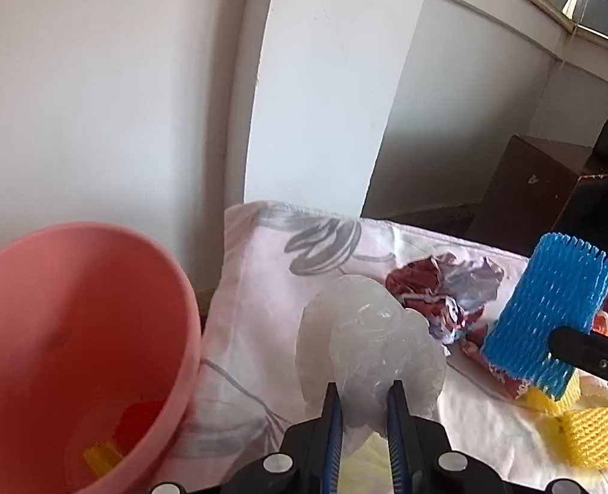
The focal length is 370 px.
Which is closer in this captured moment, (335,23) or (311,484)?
(311,484)

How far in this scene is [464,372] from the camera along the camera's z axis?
243 mm

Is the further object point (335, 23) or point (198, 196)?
point (198, 196)

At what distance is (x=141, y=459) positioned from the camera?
0.139 m

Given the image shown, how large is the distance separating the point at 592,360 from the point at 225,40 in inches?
24.53

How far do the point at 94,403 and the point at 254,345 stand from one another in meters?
0.246

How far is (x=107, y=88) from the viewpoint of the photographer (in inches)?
18.80

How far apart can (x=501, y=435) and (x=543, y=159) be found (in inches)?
24.87

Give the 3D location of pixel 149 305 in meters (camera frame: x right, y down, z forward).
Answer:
(-0.124, 0.042, 0.273)

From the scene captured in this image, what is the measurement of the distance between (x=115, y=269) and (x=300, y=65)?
0.398m

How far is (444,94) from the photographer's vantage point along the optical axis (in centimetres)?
100.0

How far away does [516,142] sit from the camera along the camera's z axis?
66.4 cm

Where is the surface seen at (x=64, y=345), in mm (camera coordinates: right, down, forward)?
(-243, 85, 301)

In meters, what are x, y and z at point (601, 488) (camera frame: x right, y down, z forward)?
(0.214, 0.173, 0.159)

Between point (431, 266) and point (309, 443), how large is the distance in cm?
20.9

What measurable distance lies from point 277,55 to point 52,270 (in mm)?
401

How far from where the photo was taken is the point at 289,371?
0.746ft

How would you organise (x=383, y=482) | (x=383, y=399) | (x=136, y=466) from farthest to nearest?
(x=383, y=482), (x=136, y=466), (x=383, y=399)

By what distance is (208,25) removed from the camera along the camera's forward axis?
1.636ft

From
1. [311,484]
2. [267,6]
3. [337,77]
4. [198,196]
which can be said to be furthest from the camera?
[198,196]

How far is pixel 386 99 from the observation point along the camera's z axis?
62.7cm

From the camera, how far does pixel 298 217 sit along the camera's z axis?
349mm

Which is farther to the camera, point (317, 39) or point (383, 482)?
point (317, 39)
